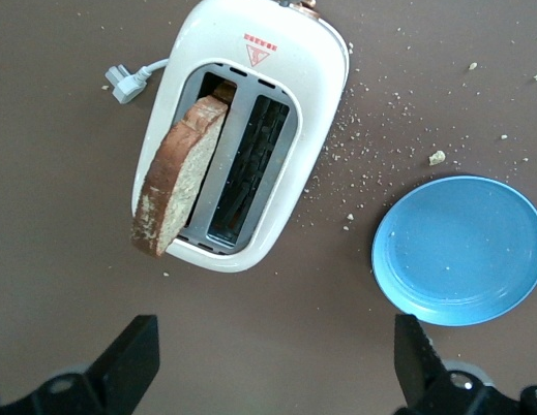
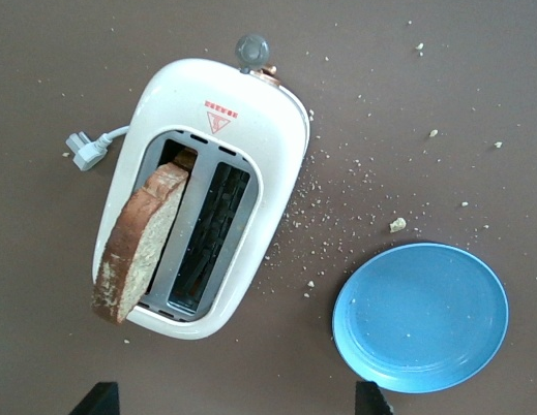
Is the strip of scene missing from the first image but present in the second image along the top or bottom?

Top.

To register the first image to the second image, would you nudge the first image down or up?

Down.

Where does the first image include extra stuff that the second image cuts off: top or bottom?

Bottom.

